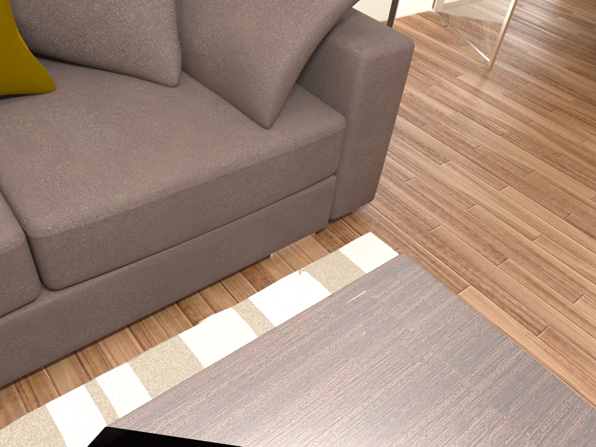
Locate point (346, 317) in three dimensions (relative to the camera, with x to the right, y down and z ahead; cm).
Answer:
(10, 19, 109)

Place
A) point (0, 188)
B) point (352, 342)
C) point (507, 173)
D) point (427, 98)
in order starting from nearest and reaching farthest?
point (352, 342)
point (0, 188)
point (507, 173)
point (427, 98)

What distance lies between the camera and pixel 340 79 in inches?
67.5

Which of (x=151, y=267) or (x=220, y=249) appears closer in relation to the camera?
(x=151, y=267)

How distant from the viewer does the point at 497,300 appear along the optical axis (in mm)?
1936

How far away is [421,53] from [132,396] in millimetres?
2909

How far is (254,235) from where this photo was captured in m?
1.77

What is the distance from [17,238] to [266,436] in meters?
0.74

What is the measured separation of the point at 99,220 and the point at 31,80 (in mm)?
552

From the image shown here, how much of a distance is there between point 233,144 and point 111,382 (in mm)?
775

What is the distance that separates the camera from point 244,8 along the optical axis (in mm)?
1556

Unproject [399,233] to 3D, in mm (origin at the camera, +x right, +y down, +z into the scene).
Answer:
(415, 42, 2149)

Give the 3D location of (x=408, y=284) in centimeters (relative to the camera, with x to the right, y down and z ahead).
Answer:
(25, 14, 118)

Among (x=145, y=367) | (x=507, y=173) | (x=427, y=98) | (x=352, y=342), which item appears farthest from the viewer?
(x=427, y=98)

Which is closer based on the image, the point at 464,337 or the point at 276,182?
the point at 464,337

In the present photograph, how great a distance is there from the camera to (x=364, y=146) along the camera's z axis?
1.88 m

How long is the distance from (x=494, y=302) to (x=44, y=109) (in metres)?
1.63

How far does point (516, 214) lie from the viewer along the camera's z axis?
7.65 feet

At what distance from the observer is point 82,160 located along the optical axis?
54.2 inches

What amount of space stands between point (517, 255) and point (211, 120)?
135 centimetres

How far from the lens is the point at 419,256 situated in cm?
206

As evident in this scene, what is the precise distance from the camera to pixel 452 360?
1.04 m

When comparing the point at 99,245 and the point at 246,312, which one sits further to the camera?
the point at 246,312
